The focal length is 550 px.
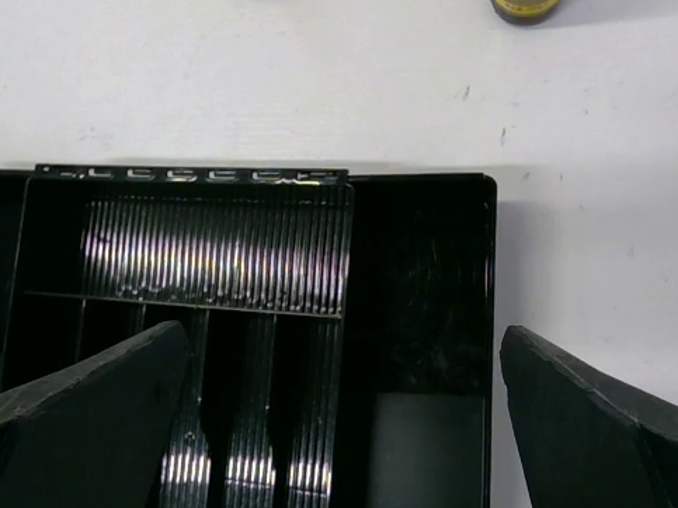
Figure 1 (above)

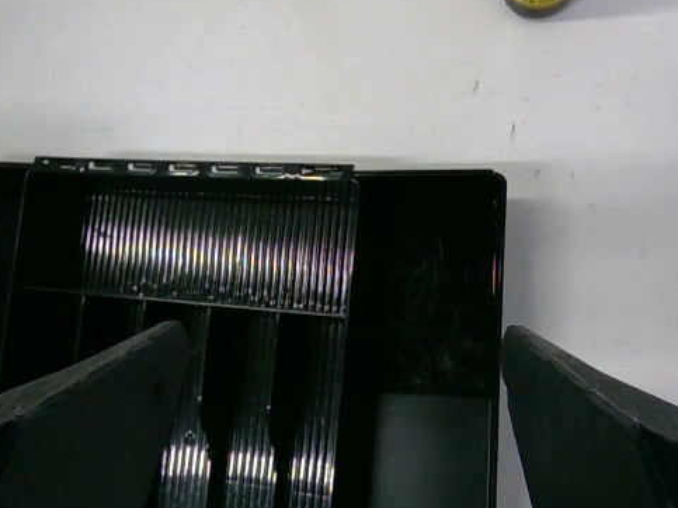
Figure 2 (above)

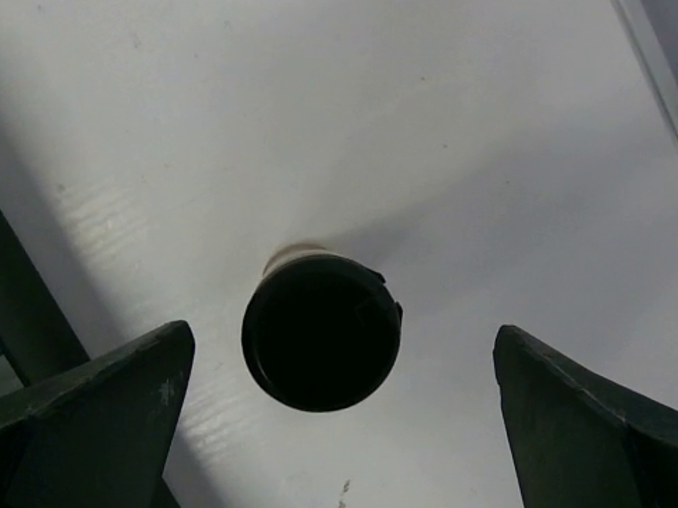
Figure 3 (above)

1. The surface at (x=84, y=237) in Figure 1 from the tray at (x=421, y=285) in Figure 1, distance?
approx. 23.0 centimetres
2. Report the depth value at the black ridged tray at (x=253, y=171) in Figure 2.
approx. 30.8 centimetres
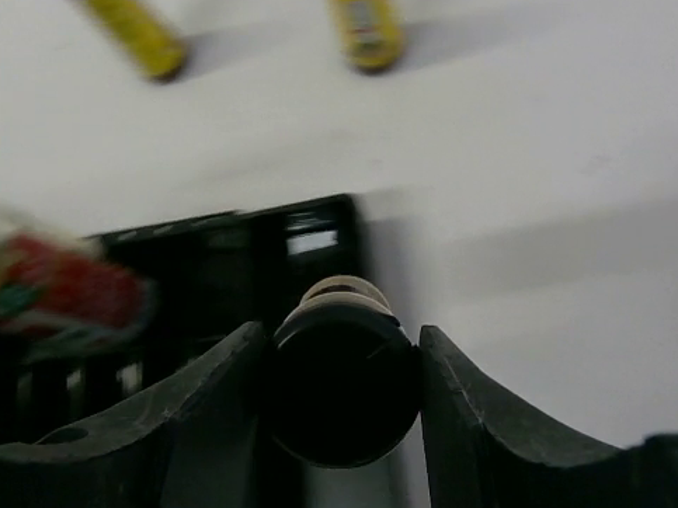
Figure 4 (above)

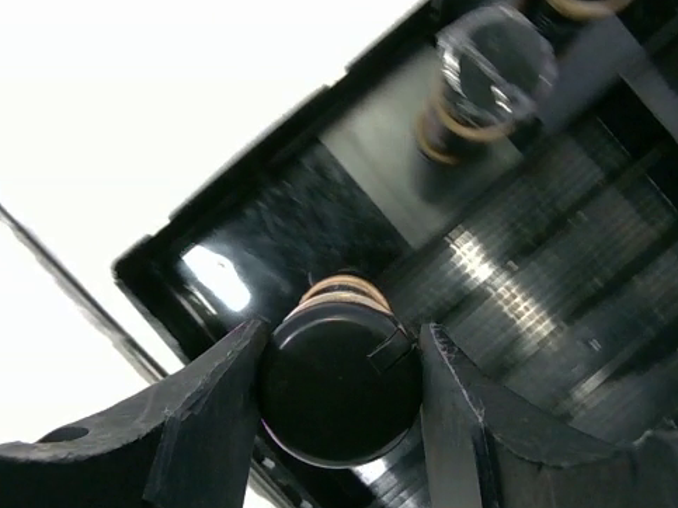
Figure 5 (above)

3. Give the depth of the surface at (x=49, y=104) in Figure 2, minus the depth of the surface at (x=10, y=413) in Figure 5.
9.9 centimetres
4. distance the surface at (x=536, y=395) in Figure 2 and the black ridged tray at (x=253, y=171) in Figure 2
approx. 22.5 centimetres
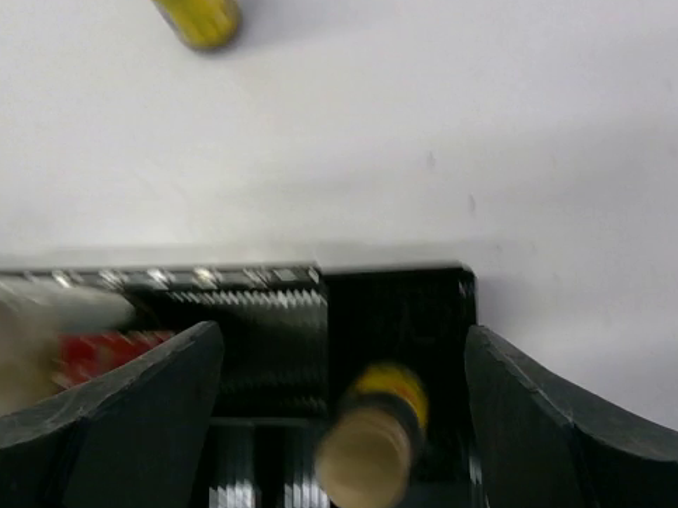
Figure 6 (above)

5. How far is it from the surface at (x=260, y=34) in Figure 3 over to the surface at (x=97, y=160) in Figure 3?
approx. 8.5 centimetres
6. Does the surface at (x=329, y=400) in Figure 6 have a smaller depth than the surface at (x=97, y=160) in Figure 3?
no
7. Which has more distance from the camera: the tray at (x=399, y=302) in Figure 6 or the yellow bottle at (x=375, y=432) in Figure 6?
the tray
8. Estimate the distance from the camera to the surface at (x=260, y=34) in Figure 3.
approx. 23.3 centimetres
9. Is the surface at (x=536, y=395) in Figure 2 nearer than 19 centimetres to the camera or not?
yes
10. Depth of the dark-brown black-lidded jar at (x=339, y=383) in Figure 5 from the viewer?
approx. 13.2 centimetres
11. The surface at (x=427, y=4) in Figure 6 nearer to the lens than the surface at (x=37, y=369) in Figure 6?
no
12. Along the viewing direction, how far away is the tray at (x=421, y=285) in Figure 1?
approx. 33.5 centimetres
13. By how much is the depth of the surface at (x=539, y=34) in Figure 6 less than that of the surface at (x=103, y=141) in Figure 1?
6.5 centimetres
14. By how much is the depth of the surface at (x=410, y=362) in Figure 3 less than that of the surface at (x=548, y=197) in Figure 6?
7.4 centimetres
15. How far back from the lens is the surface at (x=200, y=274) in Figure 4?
approx. 39.6 centimetres
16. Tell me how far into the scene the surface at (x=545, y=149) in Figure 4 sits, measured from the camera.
approx. 37.5 centimetres
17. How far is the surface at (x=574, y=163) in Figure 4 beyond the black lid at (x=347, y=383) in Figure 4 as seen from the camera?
approx. 23.6 centimetres
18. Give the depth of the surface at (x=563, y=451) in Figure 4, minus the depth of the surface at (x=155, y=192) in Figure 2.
-30.0 centimetres
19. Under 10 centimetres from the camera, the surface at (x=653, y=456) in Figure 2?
yes
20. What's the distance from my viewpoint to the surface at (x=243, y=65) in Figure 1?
approx. 38.3 centimetres
